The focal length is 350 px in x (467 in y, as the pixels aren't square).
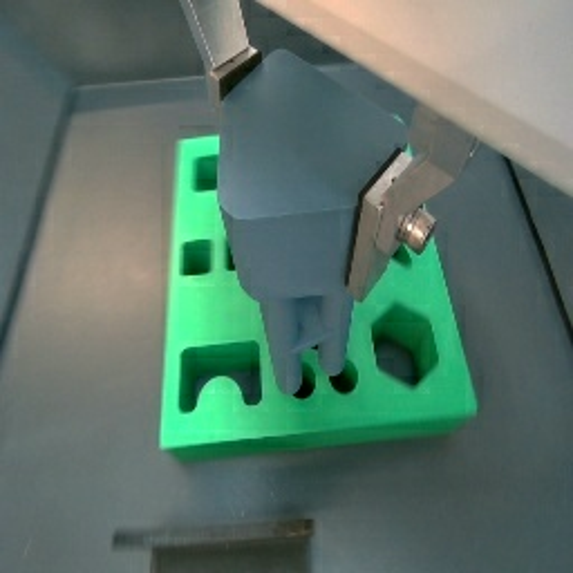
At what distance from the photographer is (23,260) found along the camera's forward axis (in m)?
0.36

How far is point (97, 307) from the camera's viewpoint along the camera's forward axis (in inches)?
13.40

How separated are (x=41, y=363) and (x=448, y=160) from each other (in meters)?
0.36

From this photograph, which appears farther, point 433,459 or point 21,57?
point 21,57

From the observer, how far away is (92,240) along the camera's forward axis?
37.0 centimetres

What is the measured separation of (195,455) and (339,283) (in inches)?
7.14

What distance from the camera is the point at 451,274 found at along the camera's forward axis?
13.49 inches

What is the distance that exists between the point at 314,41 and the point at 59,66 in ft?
1.08

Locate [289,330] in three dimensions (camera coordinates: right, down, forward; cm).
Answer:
(0.5, 1.7, 18.4)

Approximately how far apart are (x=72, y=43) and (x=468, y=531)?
0.57m

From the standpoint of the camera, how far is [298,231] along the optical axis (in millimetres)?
125

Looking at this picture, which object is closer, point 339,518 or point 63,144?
point 339,518

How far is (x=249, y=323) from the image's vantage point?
27.6 centimetres

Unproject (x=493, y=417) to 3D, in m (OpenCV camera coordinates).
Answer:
(0.179, 0.083, 0.291)

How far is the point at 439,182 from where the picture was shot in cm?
9.6

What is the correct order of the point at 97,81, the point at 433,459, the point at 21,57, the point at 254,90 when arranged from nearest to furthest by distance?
the point at 254,90 < the point at 433,459 < the point at 21,57 < the point at 97,81

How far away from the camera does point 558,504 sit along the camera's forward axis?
265 mm

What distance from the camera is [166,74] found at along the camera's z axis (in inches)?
18.15

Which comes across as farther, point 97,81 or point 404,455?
point 97,81

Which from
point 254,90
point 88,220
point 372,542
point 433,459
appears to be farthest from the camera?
point 88,220

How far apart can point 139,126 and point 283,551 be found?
38.9 centimetres

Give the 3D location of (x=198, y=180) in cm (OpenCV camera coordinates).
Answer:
(-8.2, -8.0, 34.9)

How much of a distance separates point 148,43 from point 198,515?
410 millimetres
